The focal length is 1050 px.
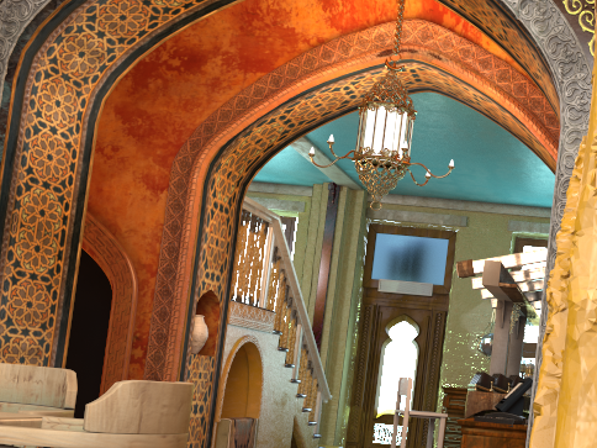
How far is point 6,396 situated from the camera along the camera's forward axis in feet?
16.4

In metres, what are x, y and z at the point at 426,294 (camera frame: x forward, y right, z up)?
(17.98, 2.07, -1.16)

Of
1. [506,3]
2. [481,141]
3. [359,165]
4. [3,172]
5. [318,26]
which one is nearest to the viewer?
[506,3]

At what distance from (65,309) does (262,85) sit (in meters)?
3.23

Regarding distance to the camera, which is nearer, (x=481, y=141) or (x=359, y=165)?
(x=359, y=165)

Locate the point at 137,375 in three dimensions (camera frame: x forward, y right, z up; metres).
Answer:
(10.70, -1.45, -1.45)

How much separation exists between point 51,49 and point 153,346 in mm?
3495

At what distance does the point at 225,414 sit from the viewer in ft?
42.7

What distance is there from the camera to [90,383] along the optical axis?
460 inches

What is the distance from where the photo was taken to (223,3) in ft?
28.6

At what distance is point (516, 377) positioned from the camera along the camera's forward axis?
37.1ft

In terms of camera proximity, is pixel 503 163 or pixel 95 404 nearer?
pixel 95 404

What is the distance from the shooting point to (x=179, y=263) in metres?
10.7

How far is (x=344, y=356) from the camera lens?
17.8 m

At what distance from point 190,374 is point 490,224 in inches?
323

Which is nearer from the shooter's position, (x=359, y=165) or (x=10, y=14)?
(x=10, y=14)

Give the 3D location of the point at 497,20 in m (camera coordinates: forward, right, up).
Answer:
(7.48, 1.33, 1.43)

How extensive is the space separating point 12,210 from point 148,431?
4681 millimetres

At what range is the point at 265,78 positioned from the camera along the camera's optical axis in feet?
35.5

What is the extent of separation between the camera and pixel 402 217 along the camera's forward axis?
18.2 m

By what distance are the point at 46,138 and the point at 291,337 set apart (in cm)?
657

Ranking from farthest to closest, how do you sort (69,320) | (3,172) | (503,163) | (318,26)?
(503,163), (318,26), (69,320), (3,172)

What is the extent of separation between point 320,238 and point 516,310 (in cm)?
519
